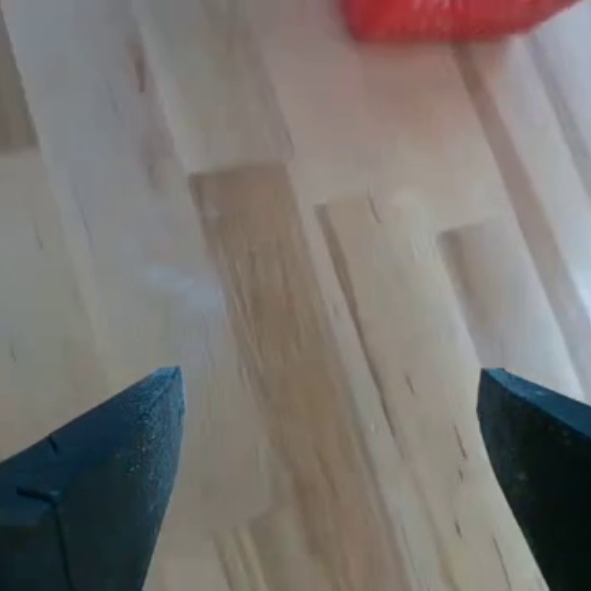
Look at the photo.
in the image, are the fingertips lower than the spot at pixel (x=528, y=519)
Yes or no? No.
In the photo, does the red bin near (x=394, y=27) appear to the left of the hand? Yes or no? no
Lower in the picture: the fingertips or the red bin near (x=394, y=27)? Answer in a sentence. In the picture, the fingertips appear lower than the red bin near (x=394, y=27).
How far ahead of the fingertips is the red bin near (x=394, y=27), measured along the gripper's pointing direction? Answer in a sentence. The red bin near (x=394, y=27) lies ahead of the gripper tips, along the gripper axis, by 14.2 centimetres.
